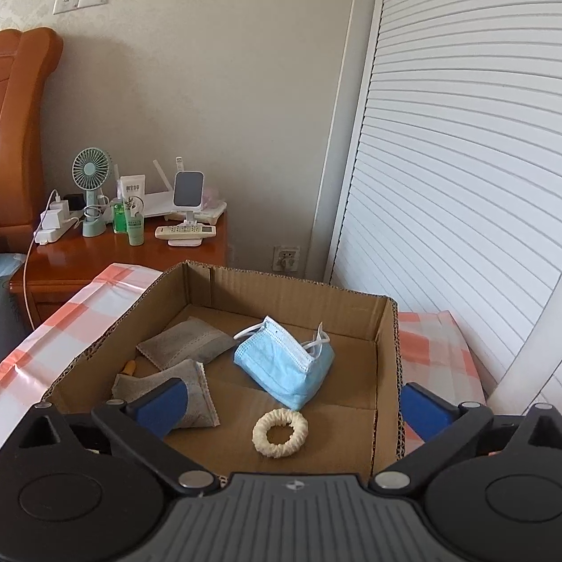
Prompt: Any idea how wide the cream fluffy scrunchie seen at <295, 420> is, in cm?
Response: Best guess: 4.4 centimetres.

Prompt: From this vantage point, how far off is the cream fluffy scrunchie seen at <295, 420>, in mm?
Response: Around 263 millimetres.

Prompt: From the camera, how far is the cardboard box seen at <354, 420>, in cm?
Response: I'd estimate 28.3 centimetres.

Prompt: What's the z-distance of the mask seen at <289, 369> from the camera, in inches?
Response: I'd say 11.0 inches.

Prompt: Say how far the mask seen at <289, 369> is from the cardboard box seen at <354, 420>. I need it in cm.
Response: Somewhere around 7.5 centimetres.

